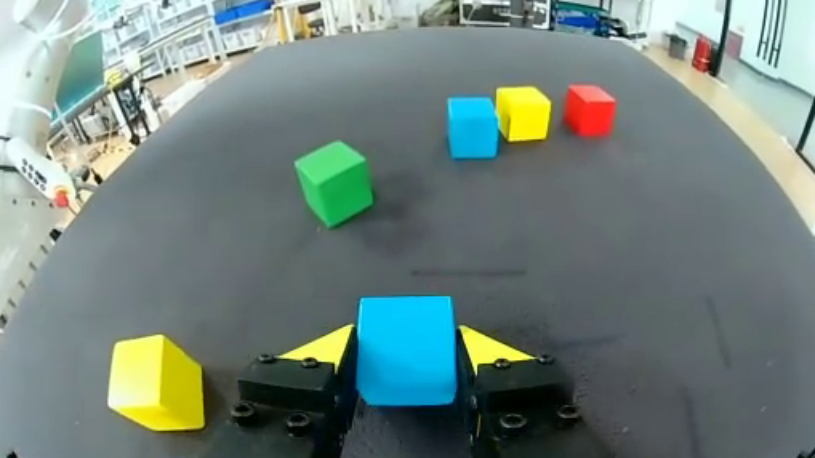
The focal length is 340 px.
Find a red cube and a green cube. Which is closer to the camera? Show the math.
Red cube: at (588, 103), depth ≈ 21.5 cm
Green cube: at (335, 170), depth ≈ 16.6 cm
Compare the depths: 16.6 < 21.5
Closer: green cube
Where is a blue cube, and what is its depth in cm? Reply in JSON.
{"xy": [405, 332], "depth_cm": 9.3}
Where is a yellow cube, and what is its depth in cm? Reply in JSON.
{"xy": [524, 108], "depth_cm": 21.4}
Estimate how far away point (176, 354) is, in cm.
9.9
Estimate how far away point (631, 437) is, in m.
0.084
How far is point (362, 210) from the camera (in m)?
0.186
